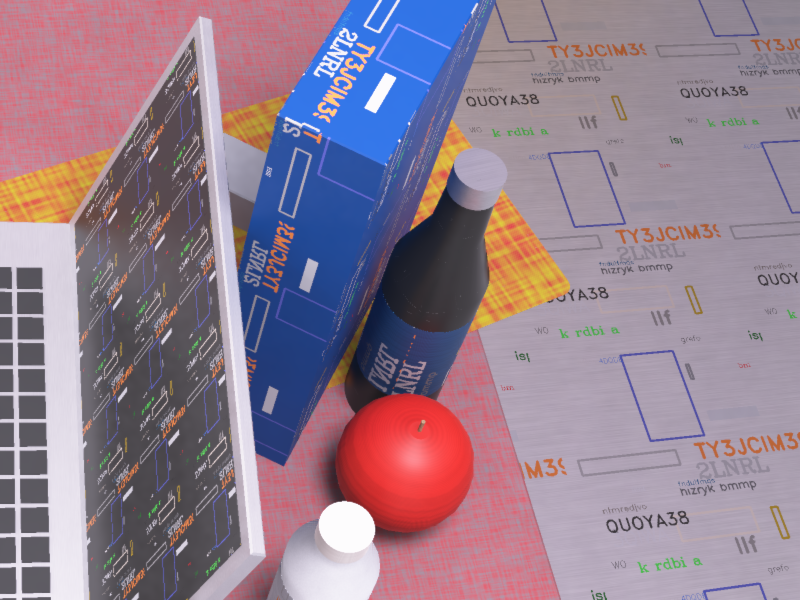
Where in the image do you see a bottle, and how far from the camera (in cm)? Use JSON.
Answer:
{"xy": [330, 558], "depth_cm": 92.5}

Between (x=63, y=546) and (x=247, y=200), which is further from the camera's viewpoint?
(x=247, y=200)

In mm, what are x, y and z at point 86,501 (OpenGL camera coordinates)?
(-182, -117, -1022)

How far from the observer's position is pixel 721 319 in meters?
2.419

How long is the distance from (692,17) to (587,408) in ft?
2.560

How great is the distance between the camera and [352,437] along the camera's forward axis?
104.4cm

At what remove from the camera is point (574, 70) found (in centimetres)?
263.1

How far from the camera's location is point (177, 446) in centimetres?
91.6

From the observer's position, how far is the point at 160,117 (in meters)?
1.028

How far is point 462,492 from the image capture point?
104.8cm

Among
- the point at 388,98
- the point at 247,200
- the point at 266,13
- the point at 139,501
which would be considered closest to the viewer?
the point at 388,98

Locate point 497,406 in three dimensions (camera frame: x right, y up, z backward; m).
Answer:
(0.064, -0.070, -1.152)

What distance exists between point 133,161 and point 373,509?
9.95 inches

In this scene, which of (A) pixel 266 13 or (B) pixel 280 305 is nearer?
(B) pixel 280 305

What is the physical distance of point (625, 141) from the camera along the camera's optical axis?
8.435 feet

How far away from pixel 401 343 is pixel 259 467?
124 millimetres

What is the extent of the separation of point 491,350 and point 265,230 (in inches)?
54.93

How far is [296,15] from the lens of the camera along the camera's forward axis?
4.306ft
